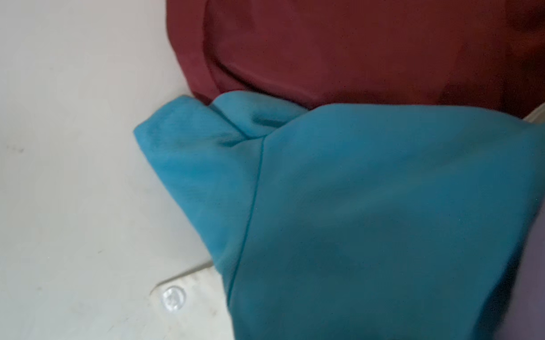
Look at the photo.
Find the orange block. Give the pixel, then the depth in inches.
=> I can't find the orange block in this picture.
